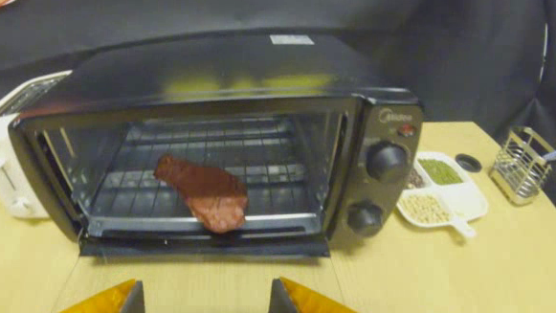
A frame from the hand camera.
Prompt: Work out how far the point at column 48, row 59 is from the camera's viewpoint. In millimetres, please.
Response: ~434 mm.

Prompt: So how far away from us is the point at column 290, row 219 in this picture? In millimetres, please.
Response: ~307 mm.

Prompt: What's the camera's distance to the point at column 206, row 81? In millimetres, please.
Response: ~228 mm.

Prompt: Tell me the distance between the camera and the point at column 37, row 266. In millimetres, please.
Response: ~255 mm.

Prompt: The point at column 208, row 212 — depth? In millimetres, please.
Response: ~273 mm.

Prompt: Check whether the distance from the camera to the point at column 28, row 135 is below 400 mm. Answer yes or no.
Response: Yes.

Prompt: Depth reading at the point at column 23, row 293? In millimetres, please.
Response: ~216 mm.

